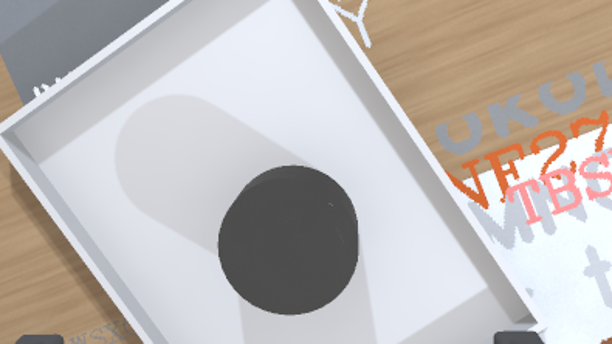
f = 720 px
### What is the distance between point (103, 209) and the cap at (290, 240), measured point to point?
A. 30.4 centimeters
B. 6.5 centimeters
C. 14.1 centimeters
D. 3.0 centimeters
B. 6.5 centimeters

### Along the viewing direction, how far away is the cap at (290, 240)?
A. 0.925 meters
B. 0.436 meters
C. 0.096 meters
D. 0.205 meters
D. 0.205 meters

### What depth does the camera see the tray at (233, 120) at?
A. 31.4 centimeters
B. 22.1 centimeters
B. 22.1 centimeters

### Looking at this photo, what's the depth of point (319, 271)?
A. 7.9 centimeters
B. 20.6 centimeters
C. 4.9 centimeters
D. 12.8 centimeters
B. 20.6 centimeters

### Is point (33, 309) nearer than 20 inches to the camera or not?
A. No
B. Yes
B. Yes

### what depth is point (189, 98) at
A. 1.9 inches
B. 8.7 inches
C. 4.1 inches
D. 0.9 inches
B. 8.7 inches

